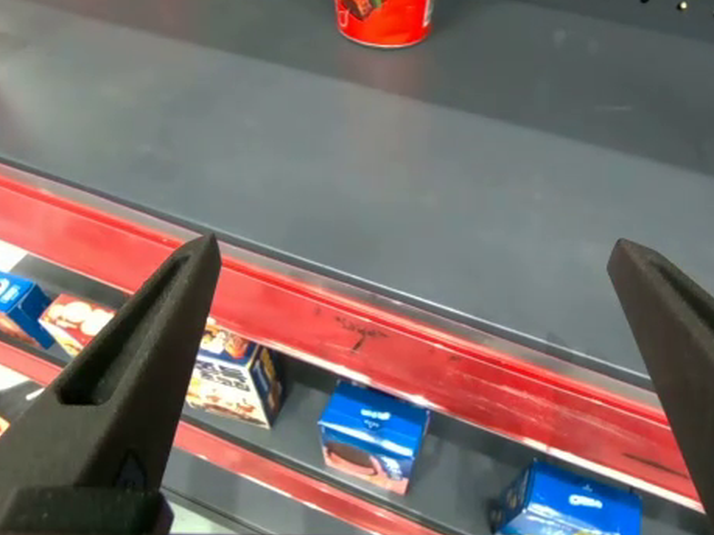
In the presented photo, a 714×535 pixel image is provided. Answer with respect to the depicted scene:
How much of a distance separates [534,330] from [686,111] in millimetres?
203

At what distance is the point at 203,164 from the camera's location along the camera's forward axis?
0.921 feet

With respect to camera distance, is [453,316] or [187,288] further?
[453,316]

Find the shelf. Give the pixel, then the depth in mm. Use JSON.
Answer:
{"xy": [540, 192], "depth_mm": 278}

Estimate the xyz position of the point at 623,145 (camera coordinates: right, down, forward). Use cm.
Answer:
(15.9, -7.3, 29.8)

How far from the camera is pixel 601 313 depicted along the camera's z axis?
0.234 metres

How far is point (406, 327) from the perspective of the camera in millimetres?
224

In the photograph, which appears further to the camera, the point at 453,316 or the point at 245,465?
the point at 245,465

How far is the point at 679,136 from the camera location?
0.303 metres

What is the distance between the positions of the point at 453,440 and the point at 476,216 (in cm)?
32.4

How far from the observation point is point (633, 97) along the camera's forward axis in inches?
12.67

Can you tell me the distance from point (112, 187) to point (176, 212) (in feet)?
0.128

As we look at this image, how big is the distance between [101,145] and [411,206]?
174 mm

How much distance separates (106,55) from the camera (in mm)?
332

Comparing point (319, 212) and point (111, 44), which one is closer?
point (319, 212)

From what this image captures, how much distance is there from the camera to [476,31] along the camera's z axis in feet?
1.160

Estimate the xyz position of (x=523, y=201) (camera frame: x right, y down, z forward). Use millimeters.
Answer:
(90, -36, 274)

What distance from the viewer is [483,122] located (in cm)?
30.6
